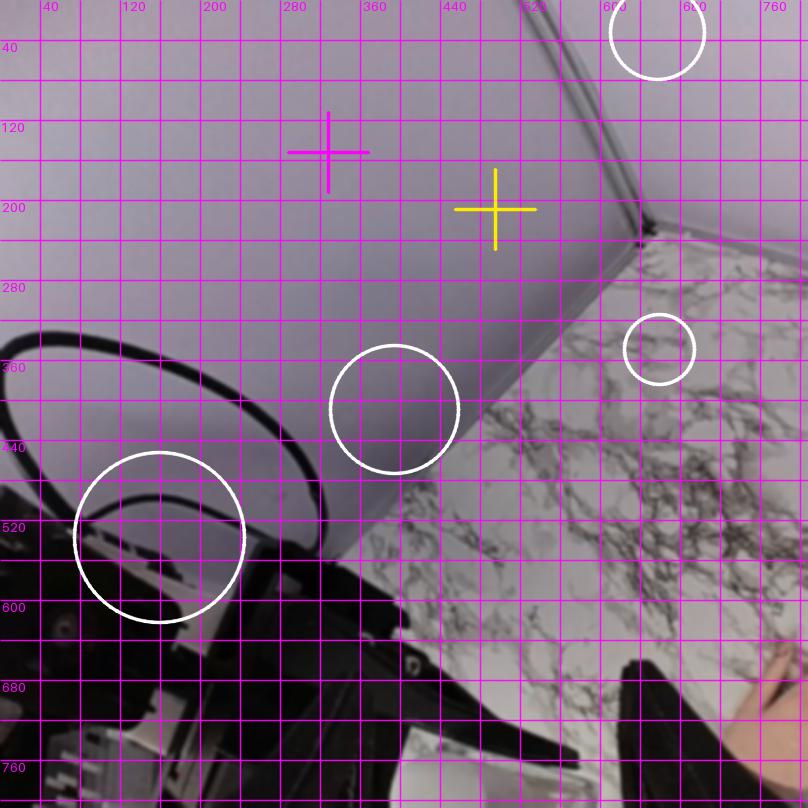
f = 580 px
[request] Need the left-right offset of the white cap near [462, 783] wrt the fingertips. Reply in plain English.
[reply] 0.005 m left or so.
